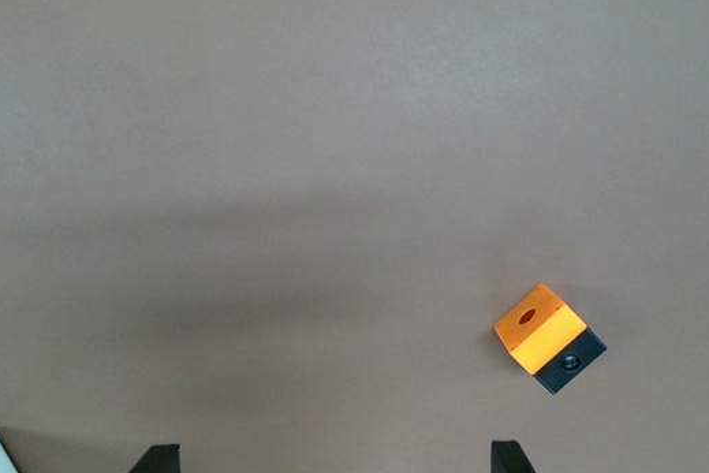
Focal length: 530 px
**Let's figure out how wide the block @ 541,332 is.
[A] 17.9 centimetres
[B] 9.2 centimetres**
[B]

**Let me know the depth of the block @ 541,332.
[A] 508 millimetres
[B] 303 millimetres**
[A]

